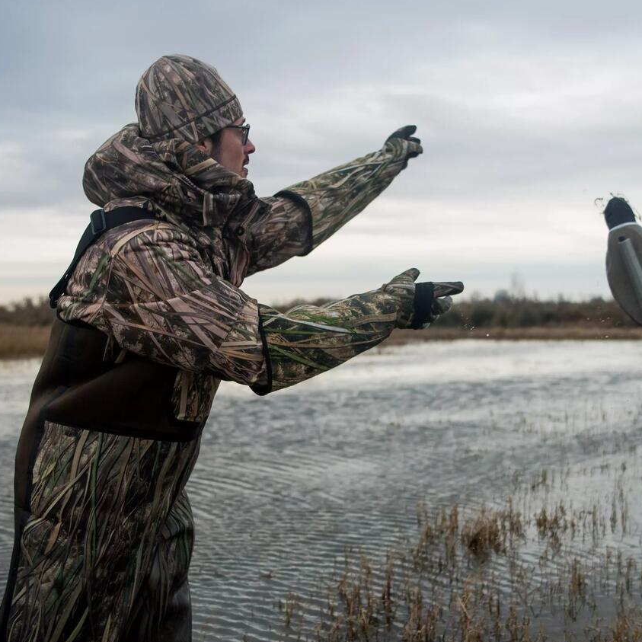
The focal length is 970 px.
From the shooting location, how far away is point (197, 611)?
5.79m

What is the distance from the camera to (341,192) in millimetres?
3065

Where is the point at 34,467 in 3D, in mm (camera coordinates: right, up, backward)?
(-756, -386, -2558)

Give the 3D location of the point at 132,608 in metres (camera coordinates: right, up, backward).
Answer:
(-0.53, -0.80, -2.70)

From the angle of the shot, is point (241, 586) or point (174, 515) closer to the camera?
point (174, 515)

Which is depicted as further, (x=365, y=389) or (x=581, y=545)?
(x=365, y=389)

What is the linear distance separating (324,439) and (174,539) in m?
9.62

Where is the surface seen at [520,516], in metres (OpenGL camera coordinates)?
(1.64, -1.61, -7.90)

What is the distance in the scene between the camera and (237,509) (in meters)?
8.64

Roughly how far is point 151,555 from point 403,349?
86.8 feet

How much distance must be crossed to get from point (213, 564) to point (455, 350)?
22113 millimetres

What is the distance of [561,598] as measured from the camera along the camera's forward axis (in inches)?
224

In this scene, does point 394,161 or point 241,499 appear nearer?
point 394,161

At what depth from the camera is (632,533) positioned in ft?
24.0

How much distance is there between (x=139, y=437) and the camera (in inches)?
99.5

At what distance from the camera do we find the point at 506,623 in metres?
5.19

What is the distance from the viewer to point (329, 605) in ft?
18.6

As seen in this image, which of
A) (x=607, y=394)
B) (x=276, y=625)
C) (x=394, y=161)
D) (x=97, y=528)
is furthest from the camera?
(x=607, y=394)

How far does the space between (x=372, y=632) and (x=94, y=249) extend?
3436 millimetres

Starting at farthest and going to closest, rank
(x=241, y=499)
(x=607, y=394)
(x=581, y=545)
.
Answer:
(x=607, y=394)
(x=241, y=499)
(x=581, y=545)

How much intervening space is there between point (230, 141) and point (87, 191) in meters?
0.42

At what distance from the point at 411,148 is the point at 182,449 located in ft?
4.10

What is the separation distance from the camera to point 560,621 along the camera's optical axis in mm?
5356
